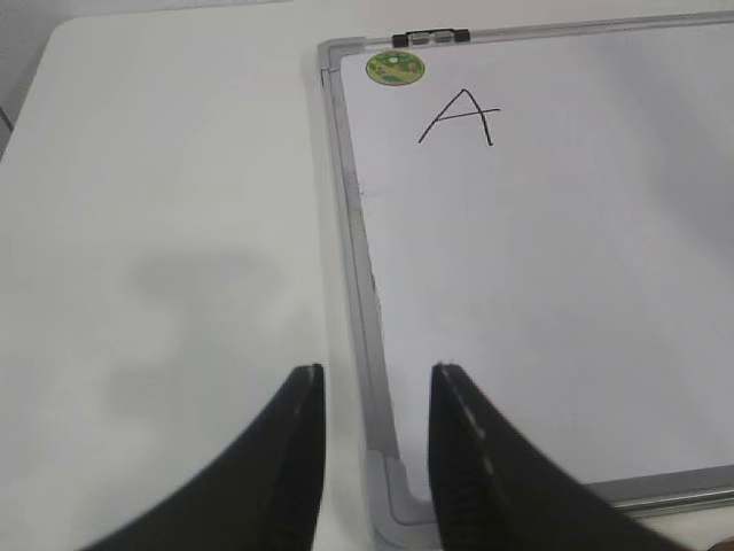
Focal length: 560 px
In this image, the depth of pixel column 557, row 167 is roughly 446 millimetres.
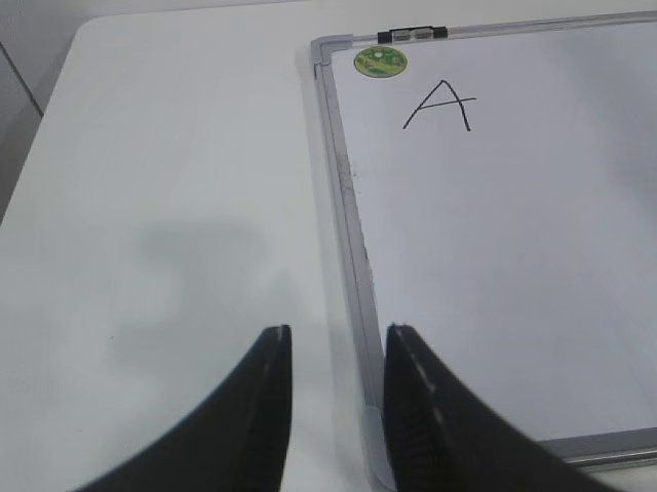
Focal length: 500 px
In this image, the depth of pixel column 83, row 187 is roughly 438 millimetres.
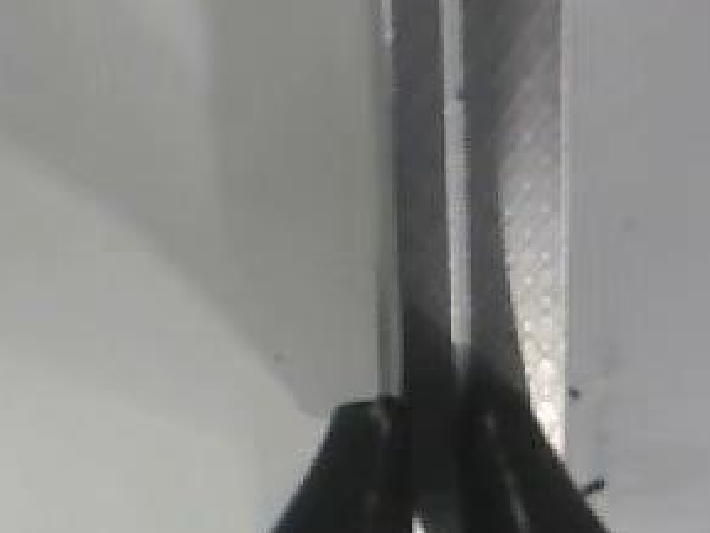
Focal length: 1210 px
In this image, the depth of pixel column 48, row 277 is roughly 127 millimetres.
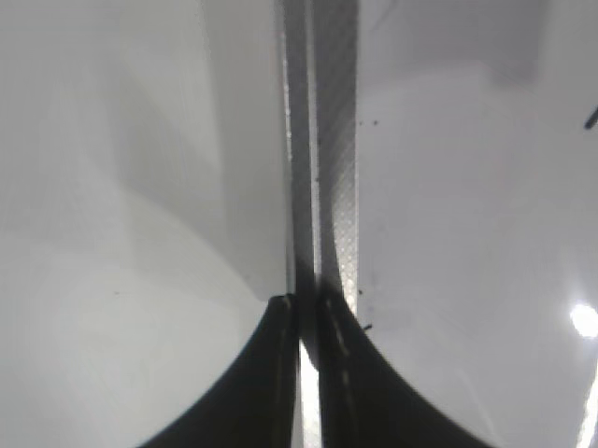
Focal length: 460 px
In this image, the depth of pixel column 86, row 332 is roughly 135 millimetres.
